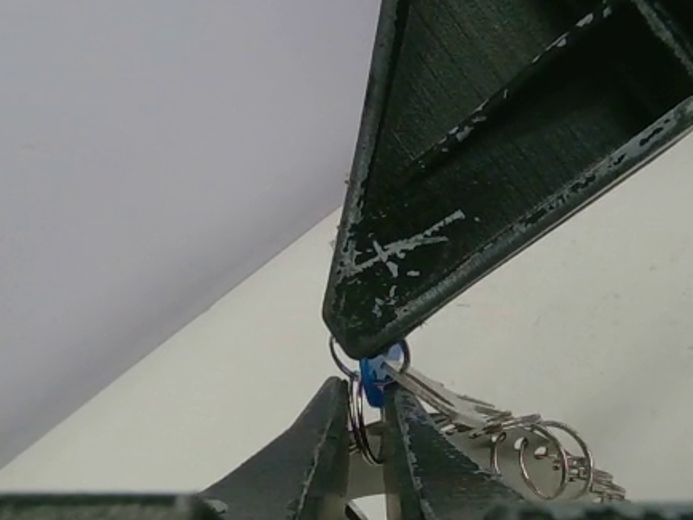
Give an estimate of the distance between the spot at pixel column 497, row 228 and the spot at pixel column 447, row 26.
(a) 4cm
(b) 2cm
(a) 4cm
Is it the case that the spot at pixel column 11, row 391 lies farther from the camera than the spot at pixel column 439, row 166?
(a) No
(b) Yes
(b) Yes
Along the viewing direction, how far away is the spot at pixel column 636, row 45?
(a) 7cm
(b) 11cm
(b) 11cm
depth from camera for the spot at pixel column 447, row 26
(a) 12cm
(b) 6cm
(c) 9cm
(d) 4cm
(a) 12cm
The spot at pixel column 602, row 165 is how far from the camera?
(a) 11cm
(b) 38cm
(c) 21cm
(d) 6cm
(a) 11cm
